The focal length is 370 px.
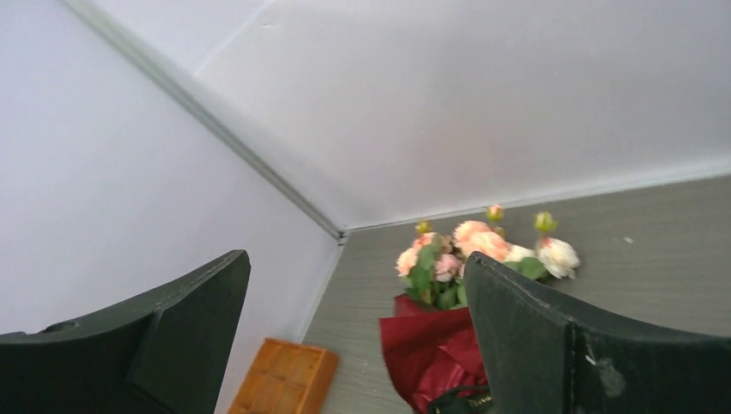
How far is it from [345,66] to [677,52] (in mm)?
493

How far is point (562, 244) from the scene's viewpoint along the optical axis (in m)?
0.60

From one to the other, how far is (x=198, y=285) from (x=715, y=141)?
0.73 m

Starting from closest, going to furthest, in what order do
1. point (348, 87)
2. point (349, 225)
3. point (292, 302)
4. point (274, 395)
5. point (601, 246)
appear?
point (601, 246), point (348, 87), point (274, 395), point (292, 302), point (349, 225)

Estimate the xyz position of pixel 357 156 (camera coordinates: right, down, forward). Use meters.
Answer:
(-0.009, -0.131, 0.883)

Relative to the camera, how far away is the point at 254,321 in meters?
0.98

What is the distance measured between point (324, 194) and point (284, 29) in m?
0.49

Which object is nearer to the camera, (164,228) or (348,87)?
(348,87)

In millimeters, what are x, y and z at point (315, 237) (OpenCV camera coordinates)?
(-142, 80, 1158)

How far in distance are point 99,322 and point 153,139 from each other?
3.013ft

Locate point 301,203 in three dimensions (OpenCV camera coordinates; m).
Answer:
(-0.179, -0.024, 1.121)

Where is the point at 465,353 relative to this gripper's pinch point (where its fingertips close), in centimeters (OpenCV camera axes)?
(15.8, 19.2, 40.4)

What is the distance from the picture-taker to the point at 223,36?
0.75 metres

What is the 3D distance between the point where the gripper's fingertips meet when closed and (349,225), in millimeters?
1010

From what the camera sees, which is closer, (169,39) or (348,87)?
(348,87)

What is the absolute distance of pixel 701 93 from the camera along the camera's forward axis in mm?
504

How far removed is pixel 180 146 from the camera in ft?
2.97

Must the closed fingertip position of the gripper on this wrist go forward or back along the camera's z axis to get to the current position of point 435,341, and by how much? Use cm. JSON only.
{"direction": "forward", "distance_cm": 40.0}

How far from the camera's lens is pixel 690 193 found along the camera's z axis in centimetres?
56.9

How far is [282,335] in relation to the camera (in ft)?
3.38

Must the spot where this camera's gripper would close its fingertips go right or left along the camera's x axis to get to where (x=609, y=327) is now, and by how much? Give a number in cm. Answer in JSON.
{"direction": "right", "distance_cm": 5.0}

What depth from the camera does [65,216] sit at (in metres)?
0.73

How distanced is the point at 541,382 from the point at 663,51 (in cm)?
58.6

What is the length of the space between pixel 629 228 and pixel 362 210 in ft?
2.07

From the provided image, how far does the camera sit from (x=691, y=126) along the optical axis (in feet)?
1.77

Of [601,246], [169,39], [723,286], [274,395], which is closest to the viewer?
[723,286]
